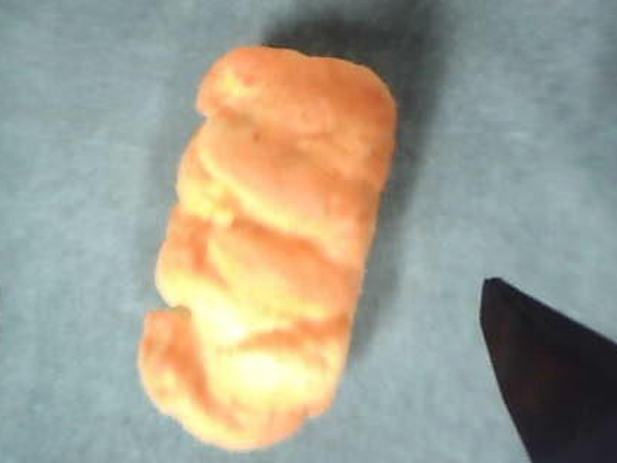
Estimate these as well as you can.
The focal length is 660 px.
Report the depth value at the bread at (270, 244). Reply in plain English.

The range from the camera to the bread at (270, 244) is 6.3 in.

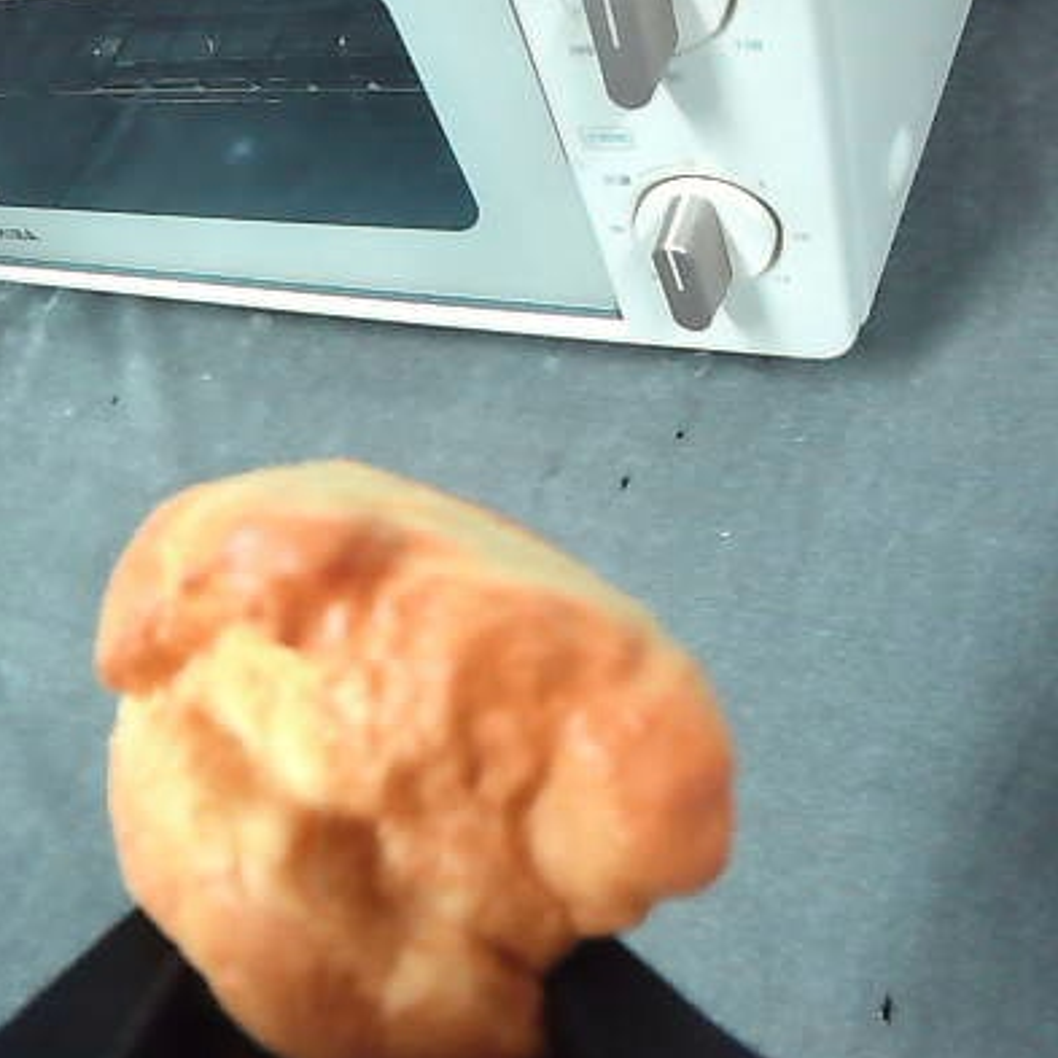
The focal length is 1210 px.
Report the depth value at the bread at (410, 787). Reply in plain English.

The range from the camera to the bread at (410, 787) is 3.4 in.

